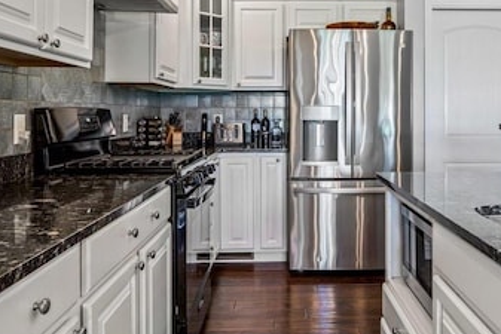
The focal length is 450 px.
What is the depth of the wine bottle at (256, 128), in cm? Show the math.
Opposite edges: (255, 109), (256, 147)
Real size ≈ 34.0 cm
Size in pixels = sqrt((256 - 255)^2 + (147 - 109)^2) = 38 px
Distance from the camera = focal length * real size / size in pixels = 450 * 34.0 / 38 = 402.6 cm
